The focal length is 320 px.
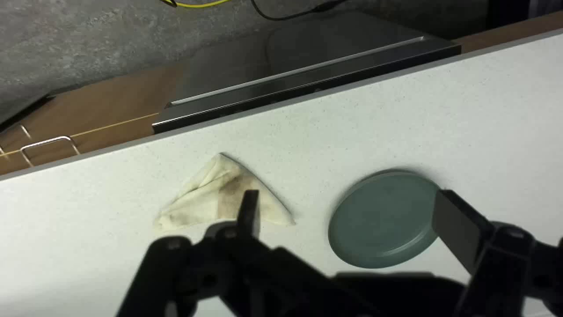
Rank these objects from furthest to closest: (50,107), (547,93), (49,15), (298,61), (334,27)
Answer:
(49,15), (50,107), (334,27), (298,61), (547,93)

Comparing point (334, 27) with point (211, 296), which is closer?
point (211, 296)

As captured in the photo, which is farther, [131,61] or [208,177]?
[131,61]

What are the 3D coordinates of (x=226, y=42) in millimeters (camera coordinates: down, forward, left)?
(-471, 1305, 227)

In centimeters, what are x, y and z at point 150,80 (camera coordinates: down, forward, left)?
(-26.2, 107.5, 43.9)

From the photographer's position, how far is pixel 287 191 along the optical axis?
63.6 cm

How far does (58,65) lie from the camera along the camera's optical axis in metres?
1.308

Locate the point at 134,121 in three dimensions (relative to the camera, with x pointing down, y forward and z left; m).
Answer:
(-0.083, 0.711, 0.326)

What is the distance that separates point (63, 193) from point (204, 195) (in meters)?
0.249

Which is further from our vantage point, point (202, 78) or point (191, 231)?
point (202, 78)

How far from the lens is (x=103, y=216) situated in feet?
2.035

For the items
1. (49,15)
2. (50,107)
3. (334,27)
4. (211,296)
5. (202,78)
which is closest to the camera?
(211,296)

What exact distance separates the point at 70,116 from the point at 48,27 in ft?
1.917

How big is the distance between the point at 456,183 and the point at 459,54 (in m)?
0.260

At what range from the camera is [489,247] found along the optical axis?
100 millimetres

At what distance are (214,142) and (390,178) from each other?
343mm

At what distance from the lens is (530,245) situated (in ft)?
0.357

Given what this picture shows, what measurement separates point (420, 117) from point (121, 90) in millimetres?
914

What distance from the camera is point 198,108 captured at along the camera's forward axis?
23.93 inches

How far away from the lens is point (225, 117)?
558 millimetres

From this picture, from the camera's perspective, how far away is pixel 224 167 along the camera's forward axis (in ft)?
1.938

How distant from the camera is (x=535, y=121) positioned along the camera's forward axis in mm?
610

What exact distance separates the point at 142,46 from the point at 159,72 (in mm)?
237
